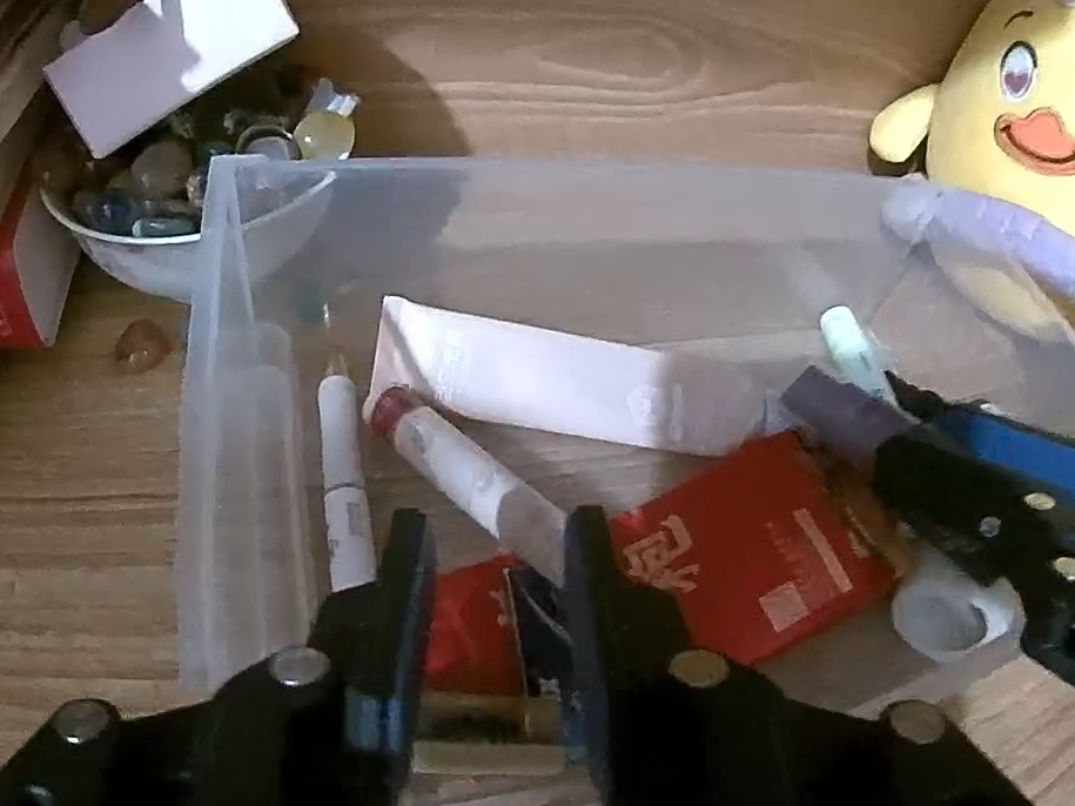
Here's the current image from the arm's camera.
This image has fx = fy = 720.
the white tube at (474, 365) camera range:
0.21m
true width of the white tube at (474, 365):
0.03m
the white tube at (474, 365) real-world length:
0.12m
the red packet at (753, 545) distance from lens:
0.18m
